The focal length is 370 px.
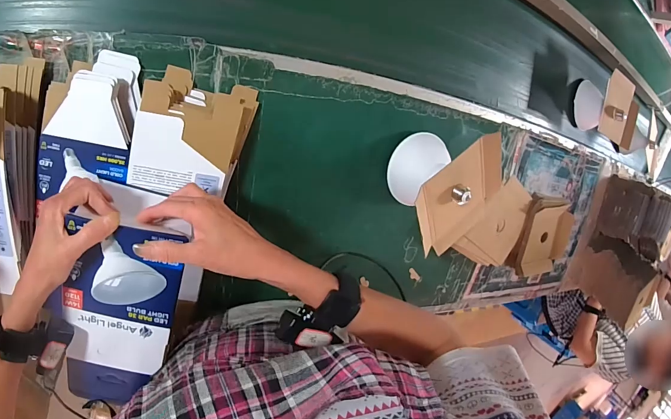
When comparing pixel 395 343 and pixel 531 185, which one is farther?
pixel 531 185

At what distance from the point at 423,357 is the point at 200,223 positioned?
0.871 feet

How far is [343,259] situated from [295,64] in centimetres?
30.6

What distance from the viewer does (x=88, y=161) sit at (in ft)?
1.177

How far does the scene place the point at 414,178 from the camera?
1.881 ft

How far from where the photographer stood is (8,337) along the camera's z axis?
0.220 meters

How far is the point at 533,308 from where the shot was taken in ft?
4.598

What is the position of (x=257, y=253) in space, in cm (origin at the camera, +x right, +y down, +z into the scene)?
(-7.1, 4.1, 33.1)

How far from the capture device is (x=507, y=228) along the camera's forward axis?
688mm

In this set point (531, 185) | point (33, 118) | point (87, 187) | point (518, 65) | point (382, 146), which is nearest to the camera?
point (87, 187)

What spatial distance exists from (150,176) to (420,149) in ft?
1.285

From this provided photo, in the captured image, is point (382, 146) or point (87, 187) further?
point (382, 146)

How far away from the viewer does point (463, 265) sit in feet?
2.356

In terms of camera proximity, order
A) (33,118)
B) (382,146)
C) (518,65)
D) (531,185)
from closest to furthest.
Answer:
(33,118)
(382,146)
(518,65)
(531,185)

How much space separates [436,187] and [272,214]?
231mm

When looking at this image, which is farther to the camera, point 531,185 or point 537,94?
point 531,185

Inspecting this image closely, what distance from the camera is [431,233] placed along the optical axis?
0.502 meters

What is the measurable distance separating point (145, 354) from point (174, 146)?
24.6 centimetres

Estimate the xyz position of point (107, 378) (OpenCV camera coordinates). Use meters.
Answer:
(-0.262, 0.215, 0.350)

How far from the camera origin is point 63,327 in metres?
0.296

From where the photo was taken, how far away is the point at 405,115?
536 millimetres

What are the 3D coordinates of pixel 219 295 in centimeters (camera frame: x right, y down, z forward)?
(-17.7, 13.7, 54.6)

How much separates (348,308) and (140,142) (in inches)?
11.57
